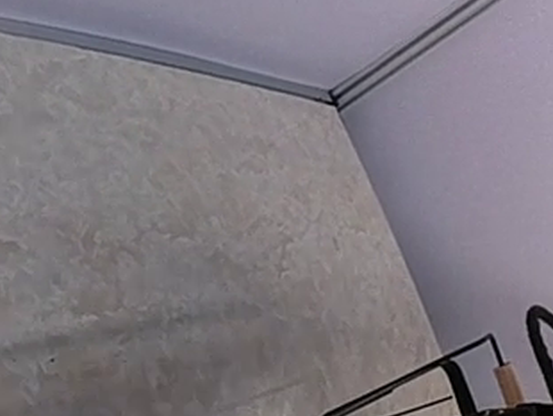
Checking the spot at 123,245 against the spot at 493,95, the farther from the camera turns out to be the spot at 493,95.
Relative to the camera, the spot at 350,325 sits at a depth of 74.6 cm.
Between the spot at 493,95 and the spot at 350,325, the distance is 44.8 cm.
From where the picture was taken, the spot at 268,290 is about 65.9 cm away.
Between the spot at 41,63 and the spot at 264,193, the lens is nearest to the spot at 41,63.
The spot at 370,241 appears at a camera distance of 88.6 cm.
